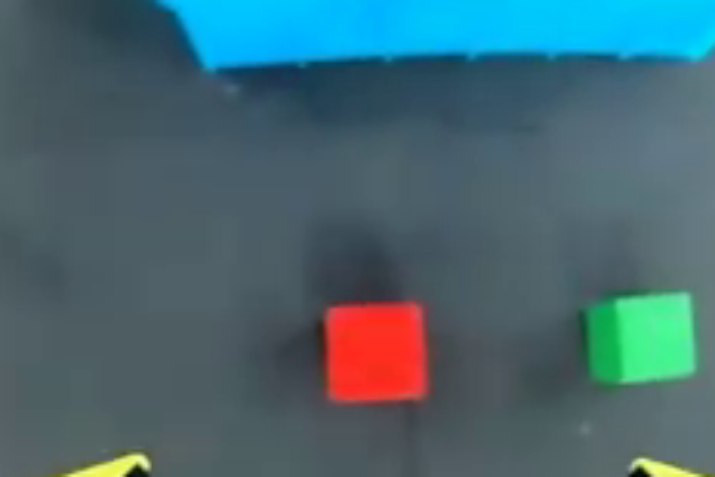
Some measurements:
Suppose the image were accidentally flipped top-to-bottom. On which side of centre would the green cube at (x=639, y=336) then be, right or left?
right
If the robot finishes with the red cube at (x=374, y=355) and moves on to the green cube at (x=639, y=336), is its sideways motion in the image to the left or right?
right
